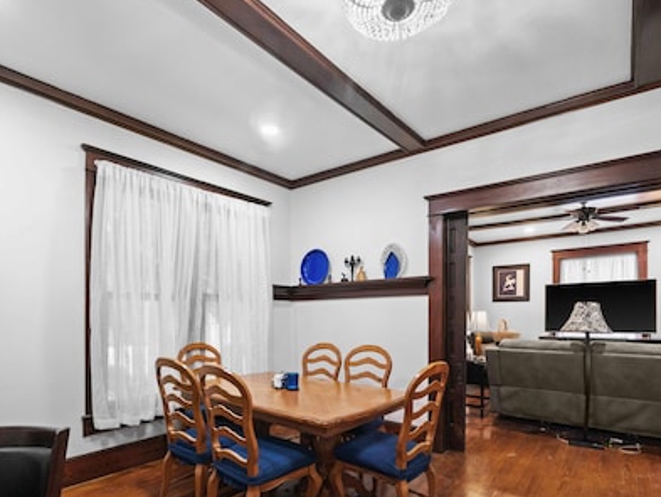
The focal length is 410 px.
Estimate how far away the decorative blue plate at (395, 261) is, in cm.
384.2
